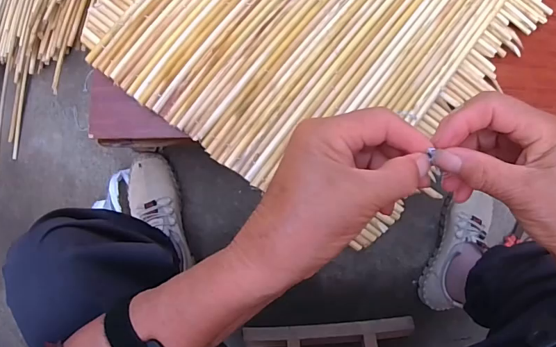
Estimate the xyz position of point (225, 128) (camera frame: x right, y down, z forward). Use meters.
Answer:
(-0.062, -0.052, 0.493)

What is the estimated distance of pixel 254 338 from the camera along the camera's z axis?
0.68 metres

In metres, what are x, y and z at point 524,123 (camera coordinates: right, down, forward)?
(0.133, -0.026, 0.204)

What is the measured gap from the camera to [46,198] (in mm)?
716

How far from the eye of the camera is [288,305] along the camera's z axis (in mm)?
703

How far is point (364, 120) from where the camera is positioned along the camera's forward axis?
8.77 inches

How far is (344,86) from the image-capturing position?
495 mm

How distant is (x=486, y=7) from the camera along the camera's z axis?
495 mm

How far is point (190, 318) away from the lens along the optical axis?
21.8 cm

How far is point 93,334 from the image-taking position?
0.751 ft

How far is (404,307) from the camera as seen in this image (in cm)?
69.0

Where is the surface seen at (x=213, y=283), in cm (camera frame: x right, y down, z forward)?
(-3.5, 5.7, 21.7)

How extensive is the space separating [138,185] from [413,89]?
0.44m
